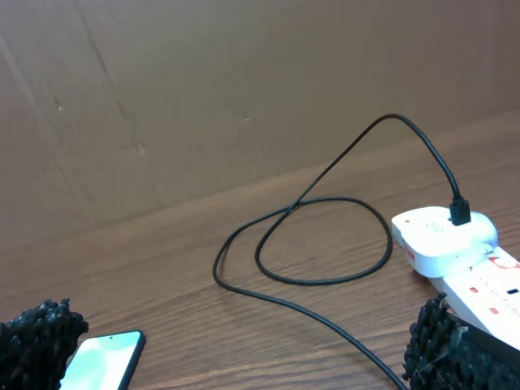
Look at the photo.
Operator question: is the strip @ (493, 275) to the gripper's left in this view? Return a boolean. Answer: False
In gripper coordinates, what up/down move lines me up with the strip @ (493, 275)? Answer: Down 0.102 m
